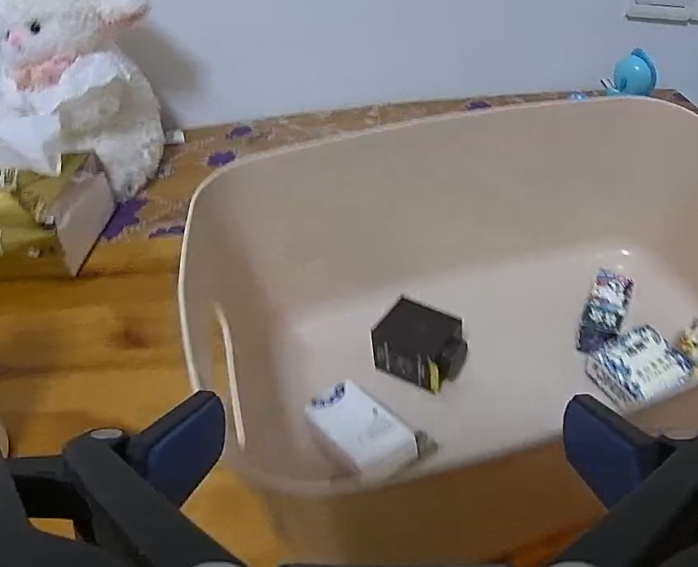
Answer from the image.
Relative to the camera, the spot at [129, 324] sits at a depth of 394 mm.
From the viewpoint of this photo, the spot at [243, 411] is 263 mm away.
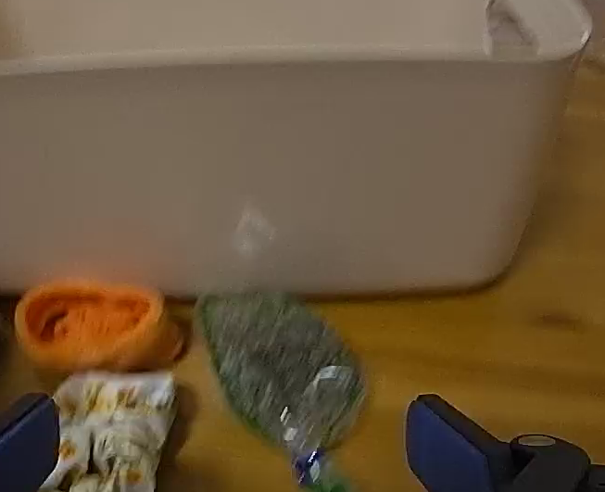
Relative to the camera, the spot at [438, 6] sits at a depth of 370 mm.
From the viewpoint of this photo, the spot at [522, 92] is 210 mm away.
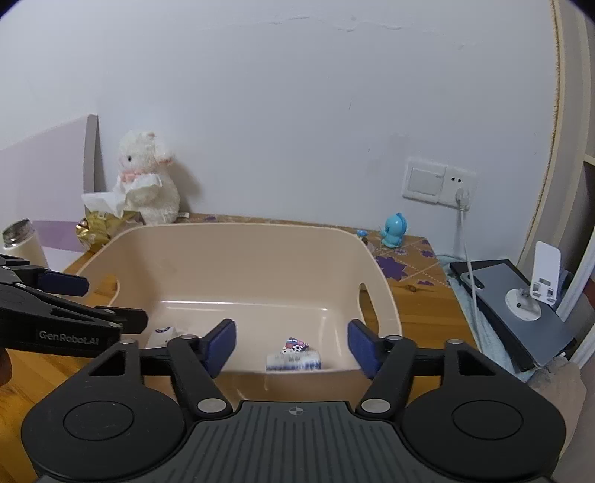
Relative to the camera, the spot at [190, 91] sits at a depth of 495 mm.
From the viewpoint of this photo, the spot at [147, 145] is 482 mm away.
